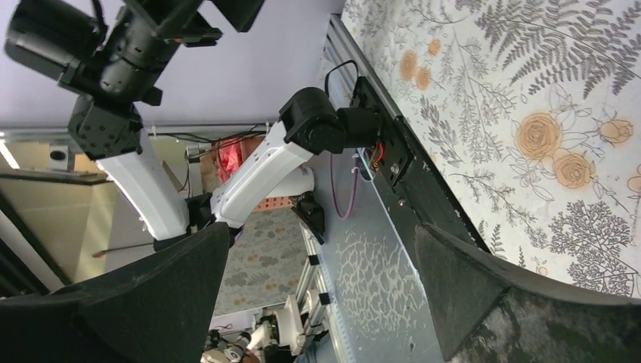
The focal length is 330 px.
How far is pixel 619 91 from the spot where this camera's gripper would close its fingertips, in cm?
22.9

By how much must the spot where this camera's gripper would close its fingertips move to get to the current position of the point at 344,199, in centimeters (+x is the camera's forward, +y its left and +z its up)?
(52.5, -4.3, -1.0)

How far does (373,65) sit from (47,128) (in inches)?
27.43

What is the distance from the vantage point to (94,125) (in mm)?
352

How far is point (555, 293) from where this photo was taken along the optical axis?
63 mm

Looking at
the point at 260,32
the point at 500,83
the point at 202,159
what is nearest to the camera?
the point at 500,83

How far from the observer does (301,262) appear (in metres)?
2.300

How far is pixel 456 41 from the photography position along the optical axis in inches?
13.96

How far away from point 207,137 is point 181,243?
75.3 cm

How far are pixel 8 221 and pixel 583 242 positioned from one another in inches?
147.03

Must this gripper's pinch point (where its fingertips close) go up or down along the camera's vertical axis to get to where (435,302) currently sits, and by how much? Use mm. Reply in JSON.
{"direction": "down", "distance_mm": 25}

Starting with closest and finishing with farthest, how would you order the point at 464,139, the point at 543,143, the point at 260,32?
the point at 543,143, the point at 464,139, the point at 260,32

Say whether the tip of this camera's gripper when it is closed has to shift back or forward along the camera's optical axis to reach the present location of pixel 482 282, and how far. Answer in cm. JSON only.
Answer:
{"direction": "back", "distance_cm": 6.4}

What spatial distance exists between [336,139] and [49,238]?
382.4cm

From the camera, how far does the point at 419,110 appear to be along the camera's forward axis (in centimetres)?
42.6

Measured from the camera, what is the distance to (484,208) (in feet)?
1.104

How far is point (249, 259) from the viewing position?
2293 millimetres

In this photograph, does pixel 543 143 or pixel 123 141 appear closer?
pixel 543 143

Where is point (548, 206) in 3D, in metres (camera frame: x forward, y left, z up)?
(0.272, -0.189, -0.018)

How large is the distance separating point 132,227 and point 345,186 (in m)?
2.334

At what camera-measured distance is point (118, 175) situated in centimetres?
39.8

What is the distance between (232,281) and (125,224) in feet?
3.238

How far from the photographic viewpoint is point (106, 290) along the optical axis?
69mm

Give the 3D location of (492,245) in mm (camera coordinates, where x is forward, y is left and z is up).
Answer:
(330, -171, -61)

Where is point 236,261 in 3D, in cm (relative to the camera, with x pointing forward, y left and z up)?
(227.7, 60.5, -53.0)

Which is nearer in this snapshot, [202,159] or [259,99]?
[259,99]

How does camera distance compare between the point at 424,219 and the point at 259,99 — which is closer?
the point at 424,219
